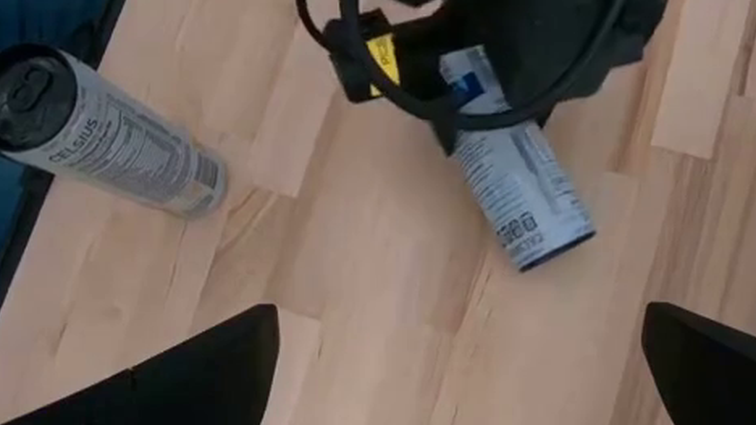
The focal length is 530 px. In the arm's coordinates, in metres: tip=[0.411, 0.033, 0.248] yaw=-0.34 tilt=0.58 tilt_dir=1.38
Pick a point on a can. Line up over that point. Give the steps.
Can: at (63, 123)
Spot straight below the gripper: (470, 341)
Offset right in the picture ~ -0.186 m
Offset up in the picture ~ 0.095 m
Picture right, in the arm's axes = (cos(yaw), sin(yaw)) = (cos(-0.34), sin(-0.34)) = (0.943, -0.333)
Picture up, in the arm's axes = (-sin(yaw), cos(yaw)) = (0.333, 0.943)
Move = offset right * picture right + offset up * picture up = -0.186 * (0.943, -0.333) + 0.095 * (0.333, 0.943) = (-0.144, 0.152) m
New position = tip + move = (0.411, 0.033) + (-0.144, 0.152) = (0.267, 0.185) m
Length of the move = sqrt((-0.144)**2 + 0.152**2) = 0.209 m
Lined up already (within 0.02 m)? 0.209 >= 0.02, so no
